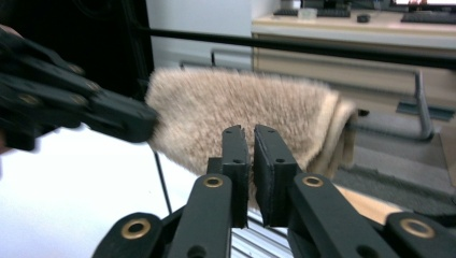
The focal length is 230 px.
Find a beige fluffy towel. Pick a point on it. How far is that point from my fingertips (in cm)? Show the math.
Where the fingertips would meet: at (246, 142), depth ≈ 11.2 cm
Beige fluffy towel: at (204, 100), depth ≈ 14.6 cm
Forward = object depth - fingertip depth = 14.6 - 11.2 = 3.4 cm
Right of the fingertips ≈ -2.3 cm
Down from the fingertips ≈ -2.4 cm
Straight-line distance = √(forward² + right² + down²) = √(3.4² + (-2.3)² + (-2.4)²) = 4.8 cm
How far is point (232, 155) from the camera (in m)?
0.08
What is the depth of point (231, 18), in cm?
137.4
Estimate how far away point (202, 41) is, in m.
1.21
